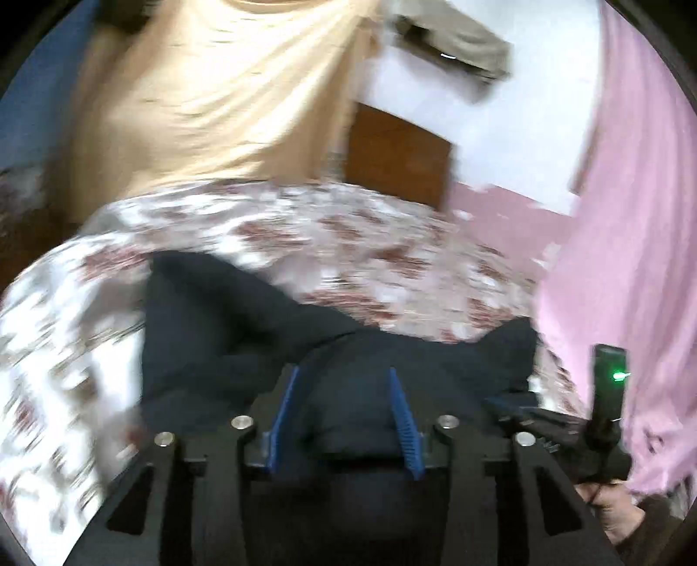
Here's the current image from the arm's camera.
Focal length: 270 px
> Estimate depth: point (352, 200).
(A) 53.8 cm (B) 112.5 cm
(B)
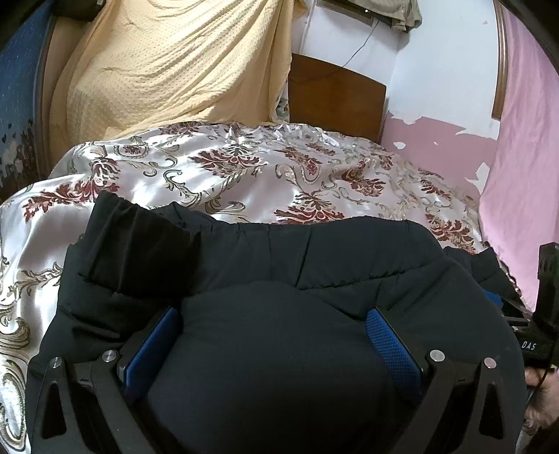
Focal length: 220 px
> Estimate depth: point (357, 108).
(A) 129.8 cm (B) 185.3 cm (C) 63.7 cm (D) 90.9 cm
(A)
